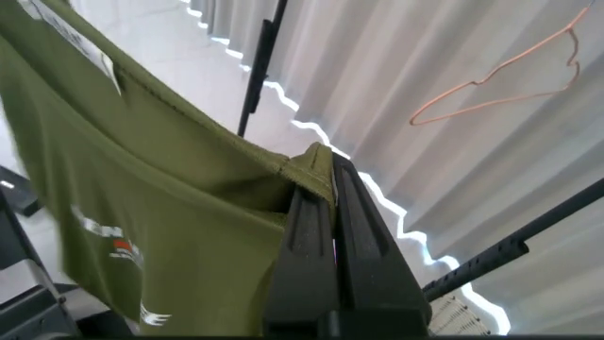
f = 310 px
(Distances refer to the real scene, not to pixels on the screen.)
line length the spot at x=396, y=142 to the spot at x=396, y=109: 0.16 metres
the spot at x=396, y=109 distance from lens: 1.35 metres
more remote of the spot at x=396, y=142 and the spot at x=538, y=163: The spot at x=396, y=142
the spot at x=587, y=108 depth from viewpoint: 0.90 metres
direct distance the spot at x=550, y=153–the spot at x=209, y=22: 1.97 metres
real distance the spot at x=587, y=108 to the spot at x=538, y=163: 0.21 metres
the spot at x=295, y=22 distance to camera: 1.61 metres
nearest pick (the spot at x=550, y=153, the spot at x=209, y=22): The spot at x=550, y=153
